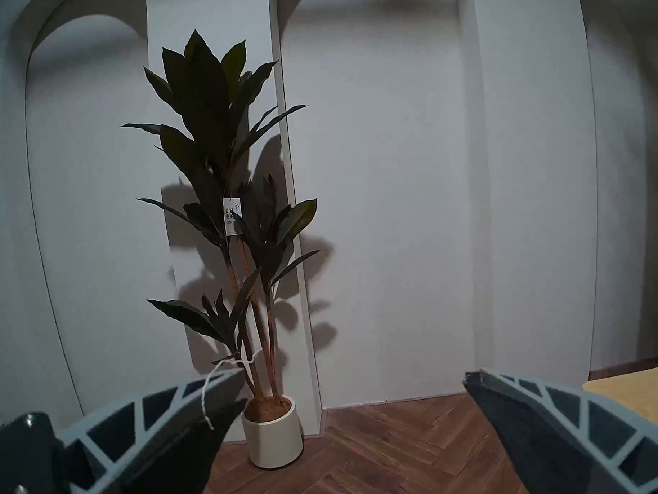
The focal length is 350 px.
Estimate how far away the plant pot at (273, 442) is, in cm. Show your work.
True size ~ 21.6 cm
Opposite edges: (246, 442), (300, 427)
Size in pixels = sqrt((300 - 246)**2 + (442 - 427)**2) = 56 px
Distance from the camera = focal length * true size / size in pixels = 350 * 21.6 / 56 = 135.0 cm
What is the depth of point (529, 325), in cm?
150.5
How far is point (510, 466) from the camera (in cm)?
120.5
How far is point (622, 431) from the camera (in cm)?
6.9
